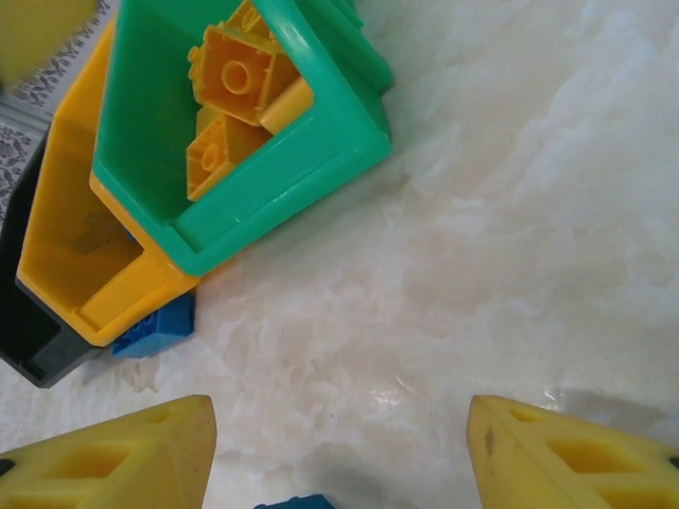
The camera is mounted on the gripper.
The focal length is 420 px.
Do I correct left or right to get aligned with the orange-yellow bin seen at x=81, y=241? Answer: Left.
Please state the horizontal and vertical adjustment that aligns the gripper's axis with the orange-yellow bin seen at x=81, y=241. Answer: 17.8 cm left, 4.1 cm down.
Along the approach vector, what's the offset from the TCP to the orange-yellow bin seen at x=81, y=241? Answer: Approx. 19.4 cm.
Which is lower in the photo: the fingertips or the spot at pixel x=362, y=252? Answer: The fingertips.
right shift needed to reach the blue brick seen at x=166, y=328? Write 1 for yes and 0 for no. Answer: 0
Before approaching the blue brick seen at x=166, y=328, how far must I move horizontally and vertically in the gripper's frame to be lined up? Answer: 10.0 cm left, 6.8 cm down.
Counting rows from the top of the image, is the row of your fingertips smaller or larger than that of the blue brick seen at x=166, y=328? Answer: Larger.
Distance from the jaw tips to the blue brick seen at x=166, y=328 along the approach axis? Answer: Approx. 13.0 cm.
